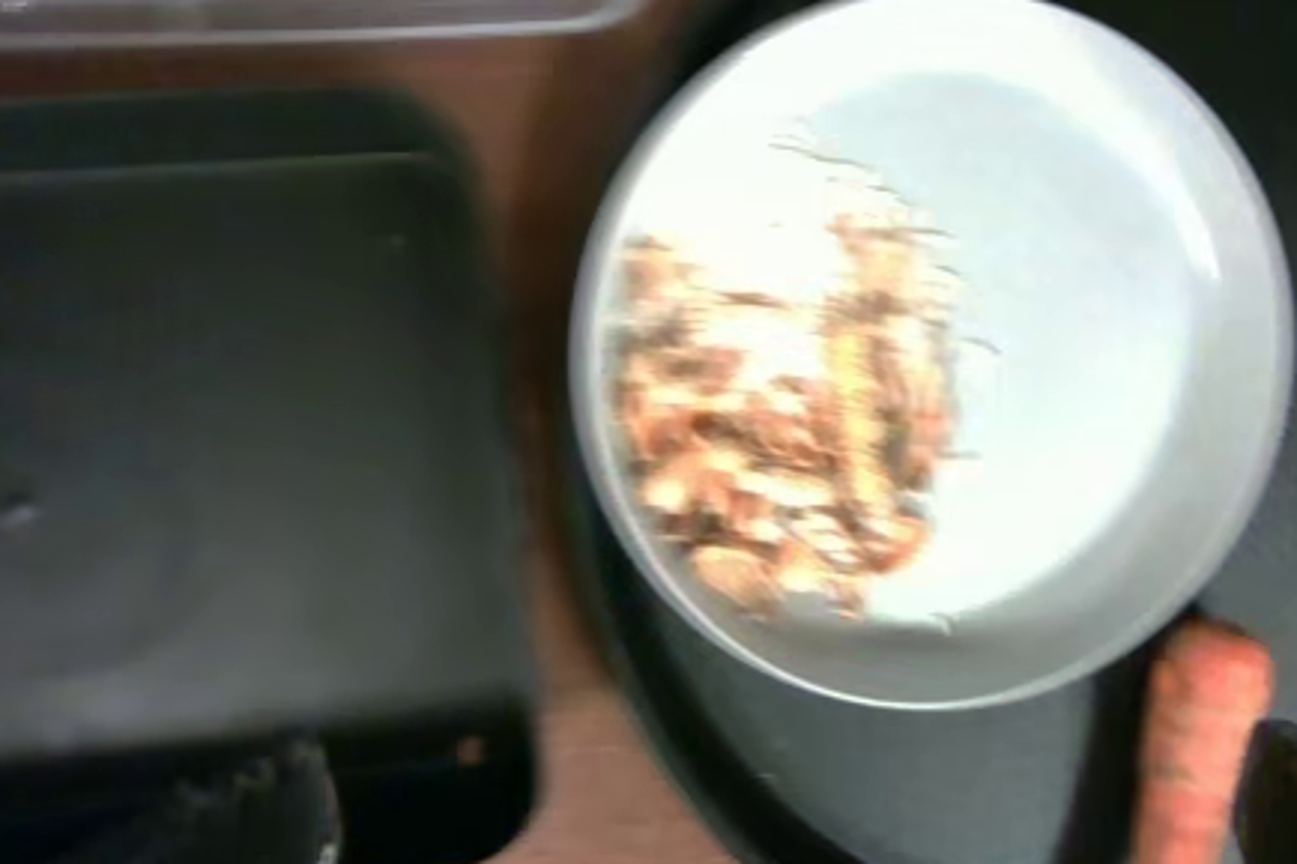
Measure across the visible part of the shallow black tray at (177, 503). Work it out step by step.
Actual size: about 17.8 cm
Edges: (150, 95), (182, 773)
Apparent size = sqrt((182 - 150)^2 + (773 - 95)^2) = 679 px
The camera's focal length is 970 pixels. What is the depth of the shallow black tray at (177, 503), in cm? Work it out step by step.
Distance from the camera = focal length * actual size / apparent size = 970 * 17.8 / 679 = 25.4 cm
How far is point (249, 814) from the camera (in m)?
0.081
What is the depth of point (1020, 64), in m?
0.254
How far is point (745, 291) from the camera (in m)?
0.252
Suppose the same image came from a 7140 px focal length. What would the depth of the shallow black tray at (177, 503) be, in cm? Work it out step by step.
Distance from the camera = focal length * actual size / apparent size = 7140 * 17.8 / 679 = 187.2 cm
